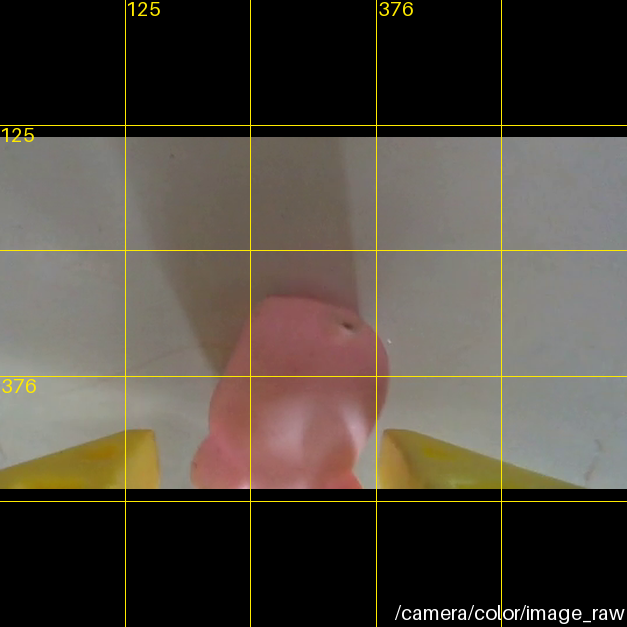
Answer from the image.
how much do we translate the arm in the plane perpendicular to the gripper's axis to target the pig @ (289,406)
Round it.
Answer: 0.00 m to the right, then 0.02 m up
